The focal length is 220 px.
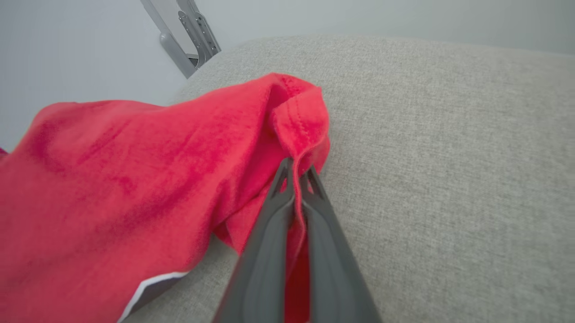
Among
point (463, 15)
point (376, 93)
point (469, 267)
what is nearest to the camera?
point (469, 267)

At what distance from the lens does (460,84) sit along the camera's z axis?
0.147 metres

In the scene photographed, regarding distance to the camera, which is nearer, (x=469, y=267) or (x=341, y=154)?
(x=469, y=267)

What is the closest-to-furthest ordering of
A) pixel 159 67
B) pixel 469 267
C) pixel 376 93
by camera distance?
pixel 469 267
pixel 376 93
pixel 159 67

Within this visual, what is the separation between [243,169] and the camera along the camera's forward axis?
0.107m

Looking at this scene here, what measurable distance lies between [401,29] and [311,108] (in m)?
0.455

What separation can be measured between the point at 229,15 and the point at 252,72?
0.485 meters

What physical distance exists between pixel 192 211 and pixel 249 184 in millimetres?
29

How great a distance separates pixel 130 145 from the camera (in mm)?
110

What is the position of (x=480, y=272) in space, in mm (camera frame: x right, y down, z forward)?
(83, 51, 89)

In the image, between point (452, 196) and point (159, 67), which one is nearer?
point (452, 196)

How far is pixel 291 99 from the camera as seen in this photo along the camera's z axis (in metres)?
0.122

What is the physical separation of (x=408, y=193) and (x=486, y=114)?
2.91 inches

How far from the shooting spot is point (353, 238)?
0.109m

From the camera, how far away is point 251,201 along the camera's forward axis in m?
0.114

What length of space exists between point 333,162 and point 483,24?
469mm

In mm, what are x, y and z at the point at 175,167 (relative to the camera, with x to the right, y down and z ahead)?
(-54, 7, 108)

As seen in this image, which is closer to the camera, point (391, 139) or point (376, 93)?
point (391, 139)

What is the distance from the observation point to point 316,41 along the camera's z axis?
0.225 metres

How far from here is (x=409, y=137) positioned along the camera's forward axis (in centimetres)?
13.2

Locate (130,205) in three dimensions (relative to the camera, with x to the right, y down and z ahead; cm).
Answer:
(-7.3, 2.5, 10.2)

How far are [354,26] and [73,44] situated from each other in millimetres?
571

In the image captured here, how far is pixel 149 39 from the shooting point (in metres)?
0.541
